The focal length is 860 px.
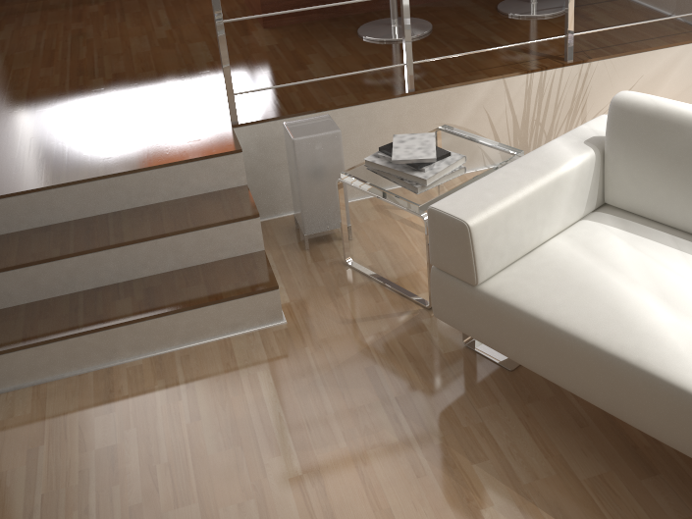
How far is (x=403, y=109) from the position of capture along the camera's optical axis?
11.8ft

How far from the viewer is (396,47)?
13.4 ft

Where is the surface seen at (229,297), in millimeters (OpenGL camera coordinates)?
(-388, -122, -2927)

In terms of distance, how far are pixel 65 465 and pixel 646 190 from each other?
6.15 ft

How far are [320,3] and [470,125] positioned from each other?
4.44 feet

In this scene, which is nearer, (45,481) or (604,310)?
(604,310)

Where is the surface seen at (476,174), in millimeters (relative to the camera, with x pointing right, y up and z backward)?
(456, 297, -2978)

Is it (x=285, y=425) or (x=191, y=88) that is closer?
(x=285, y=425)

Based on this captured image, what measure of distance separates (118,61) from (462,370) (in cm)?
253

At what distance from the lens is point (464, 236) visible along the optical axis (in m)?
2.38

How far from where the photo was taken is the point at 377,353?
2841mm

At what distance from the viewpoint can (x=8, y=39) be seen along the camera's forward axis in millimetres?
4777

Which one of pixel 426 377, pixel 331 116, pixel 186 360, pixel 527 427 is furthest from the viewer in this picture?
pixel 331 116

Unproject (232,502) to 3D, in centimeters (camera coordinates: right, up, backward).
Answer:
(-30, -63, -238)

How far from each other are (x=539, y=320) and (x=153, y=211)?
1.53 m

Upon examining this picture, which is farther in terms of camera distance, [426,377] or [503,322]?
[426,377]

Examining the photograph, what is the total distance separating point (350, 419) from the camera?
2.60 meters

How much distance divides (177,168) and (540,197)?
1377mm

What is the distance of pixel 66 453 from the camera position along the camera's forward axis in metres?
2.60

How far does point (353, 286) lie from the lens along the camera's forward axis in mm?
3180

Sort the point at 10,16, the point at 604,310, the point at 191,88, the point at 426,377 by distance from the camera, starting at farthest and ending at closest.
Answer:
the point at 10,16, the point at 191,88, the point at 426,377, the point at 604,310

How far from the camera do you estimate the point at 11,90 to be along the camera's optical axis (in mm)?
4017

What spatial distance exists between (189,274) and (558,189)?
4.31 ft
